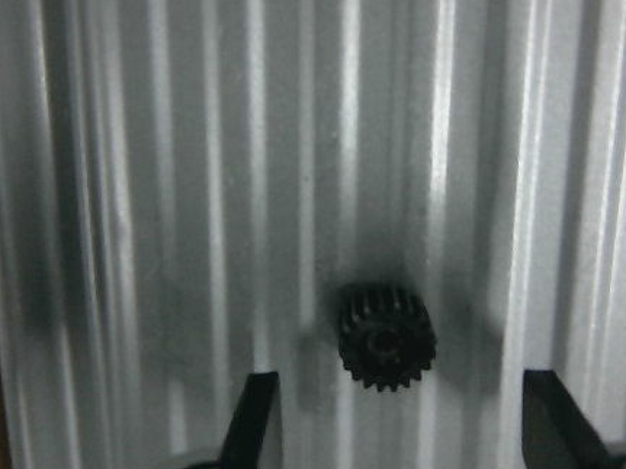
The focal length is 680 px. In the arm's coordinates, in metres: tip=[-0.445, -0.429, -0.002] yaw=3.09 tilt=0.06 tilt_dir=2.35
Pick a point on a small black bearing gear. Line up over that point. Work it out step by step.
Small black bearing gear: pixel (387, 341)
Where the gripper would land: (399, 404)
Gap right in the picture ≈ -0.004 m
Gap up in the picture ≈ 0.020 m
Picture right, in the arm's axes = (cos(yaw), sin(yaw)) = (cos(3.09), sin(3.09)) = (-0.999, 0.052)
Picture up, in the arm's axes = (-sin(yaw), cos(yaw)) = (-0.052, -0.999)
Move = gap right × picture right + gap up × picture up = -0.004 × (-0.999, 0.052) + 0.020 × (-0.052, -0.999) = (0.003, -0.020) m
Target = tip + move = (-0.445, -0.429) + (0.003, -0.020) = (-0.442, -0.449) m
Distance to move = √(0.003² + (-0.020)²) = 0.02022 m
Lined up to begin with (within 0.02 m)? 0.02022 ≥ 0.02, so no
